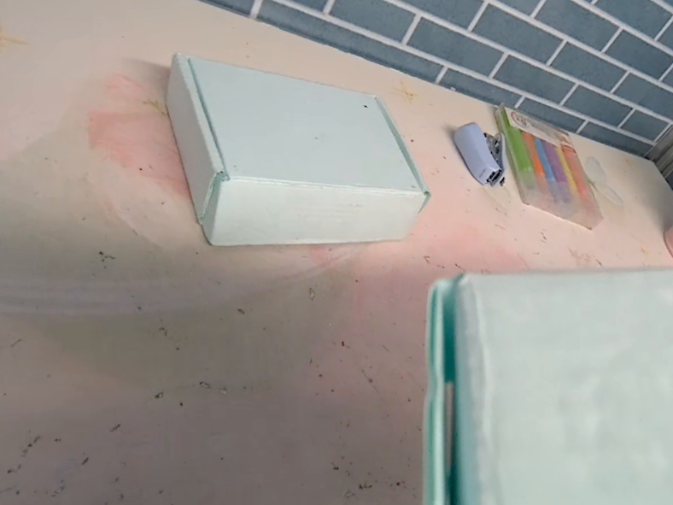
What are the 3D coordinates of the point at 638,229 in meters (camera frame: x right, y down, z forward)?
(0.365, -0.024, 0.635)

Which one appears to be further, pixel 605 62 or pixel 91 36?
pixel 605 62

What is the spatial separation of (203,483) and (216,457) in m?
0.013

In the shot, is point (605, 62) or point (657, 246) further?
point (605, 62)

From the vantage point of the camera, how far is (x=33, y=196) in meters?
0.340

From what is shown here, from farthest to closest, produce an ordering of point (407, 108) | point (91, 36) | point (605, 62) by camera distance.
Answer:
1. point (605, 62)
2. point (407, 108)
3. point (91, 36)

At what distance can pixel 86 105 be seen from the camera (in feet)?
1.296

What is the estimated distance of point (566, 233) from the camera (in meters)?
0.554

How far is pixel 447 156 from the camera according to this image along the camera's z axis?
21.41 inches

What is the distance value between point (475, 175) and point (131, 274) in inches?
12.88

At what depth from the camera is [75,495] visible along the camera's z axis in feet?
0.848

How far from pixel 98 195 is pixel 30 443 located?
0.450ft

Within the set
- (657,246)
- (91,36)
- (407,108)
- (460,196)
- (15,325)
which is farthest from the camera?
(657,246)

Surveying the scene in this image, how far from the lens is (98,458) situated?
0.270 meters

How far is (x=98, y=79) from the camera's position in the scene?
0.414 metres

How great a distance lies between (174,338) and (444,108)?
0.387 m

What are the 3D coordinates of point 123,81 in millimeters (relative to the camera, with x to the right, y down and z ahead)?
(-136, -107, 422)

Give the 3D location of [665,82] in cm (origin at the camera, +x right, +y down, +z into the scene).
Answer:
(47.1, -22.6, 74.3)

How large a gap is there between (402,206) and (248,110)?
0.119 metres

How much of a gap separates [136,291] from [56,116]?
0.406 feet

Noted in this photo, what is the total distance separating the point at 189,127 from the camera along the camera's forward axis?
14.90 inches

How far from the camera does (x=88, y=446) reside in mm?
272
